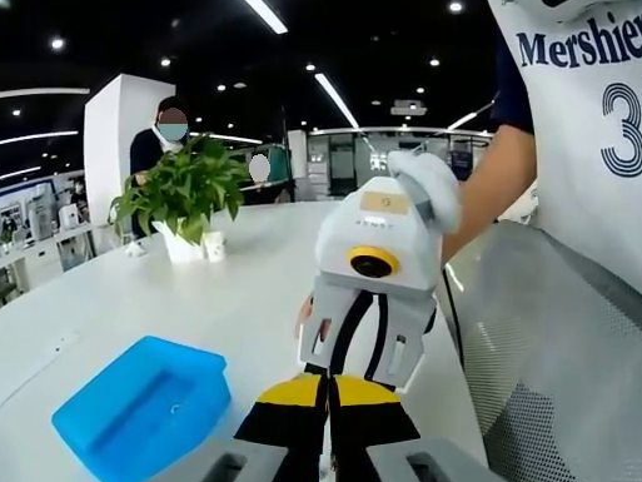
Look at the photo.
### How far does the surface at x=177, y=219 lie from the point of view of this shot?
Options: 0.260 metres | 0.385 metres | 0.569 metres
0.569 metres

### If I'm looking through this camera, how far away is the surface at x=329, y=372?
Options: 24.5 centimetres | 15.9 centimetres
15.9 centimetres

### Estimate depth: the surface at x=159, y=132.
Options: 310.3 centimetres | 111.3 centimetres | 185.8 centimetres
111.3 centimetres

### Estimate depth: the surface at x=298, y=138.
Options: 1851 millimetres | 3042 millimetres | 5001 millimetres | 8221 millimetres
5001 millimetres

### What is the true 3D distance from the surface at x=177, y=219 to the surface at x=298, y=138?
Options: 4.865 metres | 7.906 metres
4.865 metres

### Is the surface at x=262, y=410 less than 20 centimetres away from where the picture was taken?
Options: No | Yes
Yes

